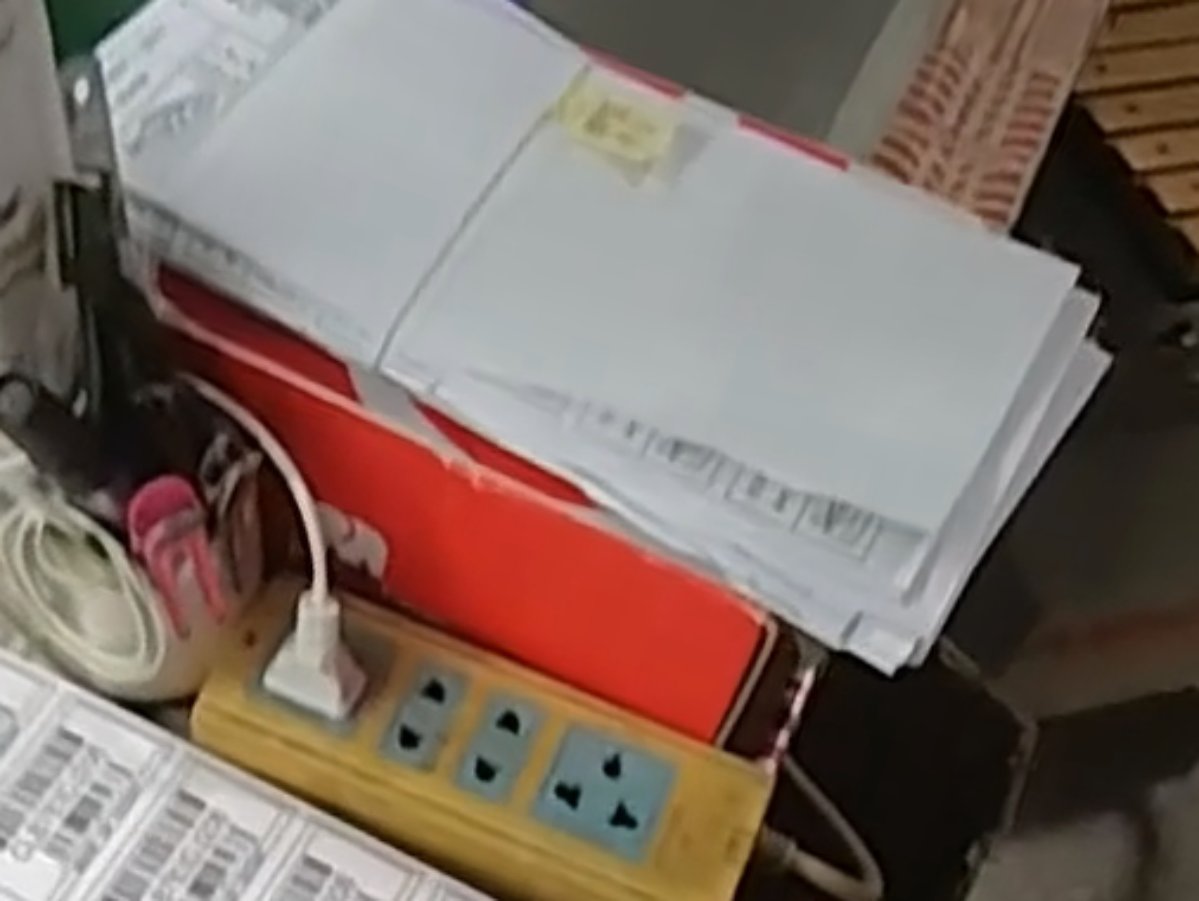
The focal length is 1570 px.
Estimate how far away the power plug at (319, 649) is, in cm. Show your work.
Edges: (332, 596), (282, 701)
Physical size across the view ~ 3.1 cm
Size in the image = sqrt((332 - 282)**2 + (701 - 596)**2) = 116 px
Distance = focal length * physical size / size in the image = 1570 * 3.1 / 116 = 42.0 cm
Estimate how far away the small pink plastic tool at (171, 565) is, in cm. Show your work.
Edges: (154, 479), (213, 626)
Physical size across the view ~ 4.1 cm
Size in the image = sqrt((213 - 154)**2 + (626 - 479)**2) = 158 px
Distance = focal length * physical size / size in the image = 1570 * 4.1 / 158 = 40.7 cm
